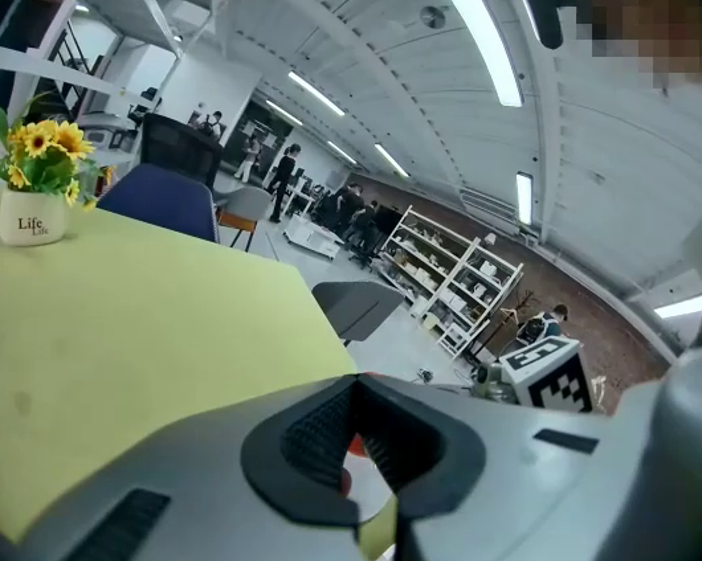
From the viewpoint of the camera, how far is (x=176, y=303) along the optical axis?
0.236 metres

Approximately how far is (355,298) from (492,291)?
12.528ft

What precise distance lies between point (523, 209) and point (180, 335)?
3623 millimetres

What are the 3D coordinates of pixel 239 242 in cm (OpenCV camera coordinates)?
(-139.1, -46.8, 227.3)

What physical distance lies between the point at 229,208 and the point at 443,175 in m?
4.282

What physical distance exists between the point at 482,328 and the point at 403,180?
3.966 m

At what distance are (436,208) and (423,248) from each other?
1.089 metres

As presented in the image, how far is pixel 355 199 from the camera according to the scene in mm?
4215

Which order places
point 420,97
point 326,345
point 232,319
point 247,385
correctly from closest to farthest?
point 247,385
point 232,319
point 326,345
point 420,97

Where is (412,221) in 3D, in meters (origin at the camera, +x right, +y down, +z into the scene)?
(1.538, -1.474, 4.759)

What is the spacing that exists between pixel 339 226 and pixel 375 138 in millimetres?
2311

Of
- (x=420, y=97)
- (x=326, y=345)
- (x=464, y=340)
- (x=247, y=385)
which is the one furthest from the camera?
(x=464, y=340)

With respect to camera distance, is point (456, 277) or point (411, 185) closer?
point (456, 277)

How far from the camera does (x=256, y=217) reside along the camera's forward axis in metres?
1.522

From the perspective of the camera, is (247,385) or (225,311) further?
(225,311)

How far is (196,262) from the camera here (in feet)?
1.105

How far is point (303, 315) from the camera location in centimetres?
41.5

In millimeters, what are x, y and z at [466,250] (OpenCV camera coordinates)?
(2354, -602, 3710)

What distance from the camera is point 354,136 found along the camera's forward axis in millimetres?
4366

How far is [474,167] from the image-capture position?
113.97 inches

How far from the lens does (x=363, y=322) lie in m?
0.978

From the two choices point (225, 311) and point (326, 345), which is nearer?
point (225, 311)

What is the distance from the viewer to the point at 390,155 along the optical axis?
383.1 cm
